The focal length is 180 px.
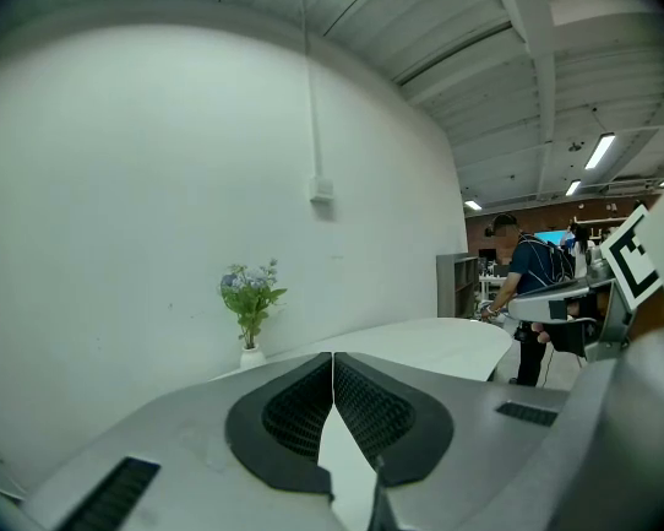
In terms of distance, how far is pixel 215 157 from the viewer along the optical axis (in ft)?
1.507

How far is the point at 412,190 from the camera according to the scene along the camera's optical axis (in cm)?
109.3

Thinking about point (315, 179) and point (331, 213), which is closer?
point (315, 179)

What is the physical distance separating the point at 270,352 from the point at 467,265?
5.467 feet

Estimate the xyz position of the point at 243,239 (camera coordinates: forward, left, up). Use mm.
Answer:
(521, 267, 78)

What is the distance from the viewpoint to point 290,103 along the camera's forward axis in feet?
1.970

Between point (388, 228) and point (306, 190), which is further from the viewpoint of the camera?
point (388, 228)

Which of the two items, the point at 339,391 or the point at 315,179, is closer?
the point at 339,391

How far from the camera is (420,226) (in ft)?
3.721

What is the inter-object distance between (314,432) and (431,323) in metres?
0.819

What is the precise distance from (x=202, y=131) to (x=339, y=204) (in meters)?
0.559

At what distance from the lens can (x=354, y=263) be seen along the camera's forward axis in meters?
0.783

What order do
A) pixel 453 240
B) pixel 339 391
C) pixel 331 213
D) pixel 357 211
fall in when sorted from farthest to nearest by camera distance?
pixel 453 240 → pixel 357 211 → pixel 331 213 → pixel 339 391

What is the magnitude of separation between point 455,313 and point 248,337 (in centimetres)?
136.1

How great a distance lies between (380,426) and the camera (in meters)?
0.066

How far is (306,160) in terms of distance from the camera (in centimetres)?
64.9

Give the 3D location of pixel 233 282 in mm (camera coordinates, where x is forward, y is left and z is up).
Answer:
(387, 223, -39)

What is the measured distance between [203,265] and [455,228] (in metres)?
1.917

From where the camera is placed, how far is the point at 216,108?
0.441m

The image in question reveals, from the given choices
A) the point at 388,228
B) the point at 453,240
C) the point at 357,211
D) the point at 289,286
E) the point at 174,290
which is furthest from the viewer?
the point at 453,240

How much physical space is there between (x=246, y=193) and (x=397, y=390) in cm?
60.9

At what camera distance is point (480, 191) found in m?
3.484

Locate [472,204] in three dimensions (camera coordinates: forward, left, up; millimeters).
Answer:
(3768, -3414, 1481)
